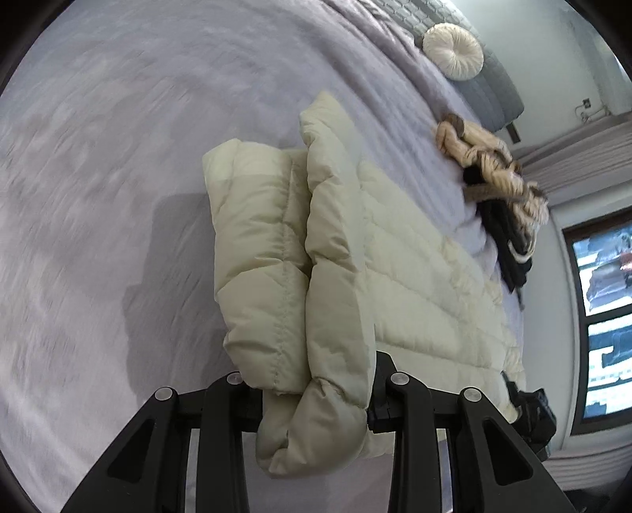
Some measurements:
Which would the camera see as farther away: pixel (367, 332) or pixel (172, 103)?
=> pixel (172, 103)
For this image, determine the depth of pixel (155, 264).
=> 14.4cm
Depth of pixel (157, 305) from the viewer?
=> 13.8cm
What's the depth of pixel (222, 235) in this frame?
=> 10.6cm
